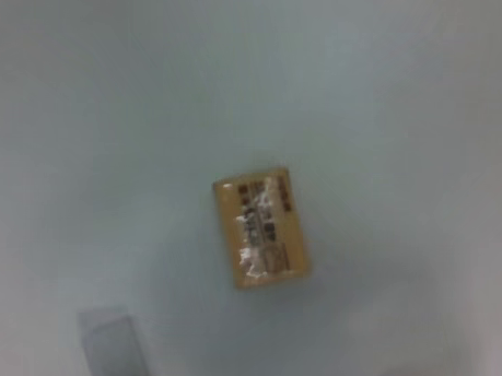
Planning a pinch grasp on the eraser at pixel x=263, y=228: how wide is it?
[1] 0.4 inches [2] 0.8 inches [3] 1.6 inches
2

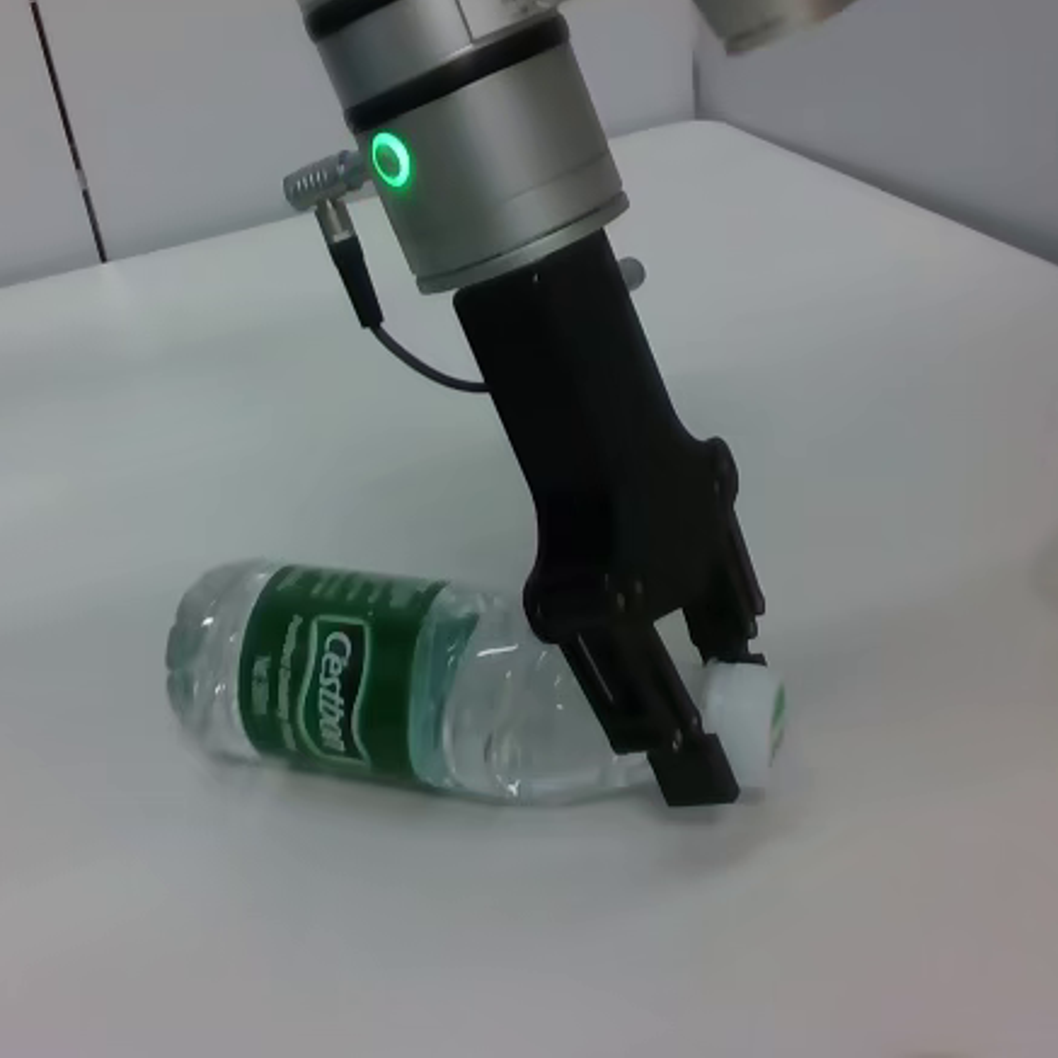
Planning a pinch grasp on the white cap at pixel x=751, y=710: how wide is it?
[1] 0.8 inches [2] 1.8 inches
1

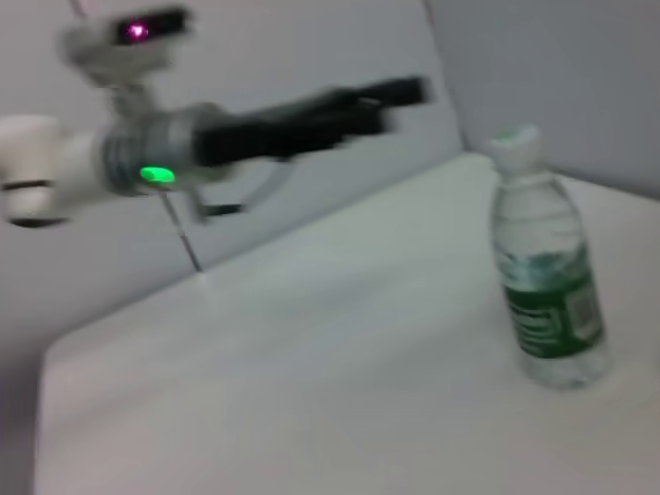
Planning a pinch grasp on the bottle at pixel x=544, y=275: how wide is it?
[1] 0.6 inches [2] 0.9 inches [3] 2.2 inches [4] 1.4 inches
3

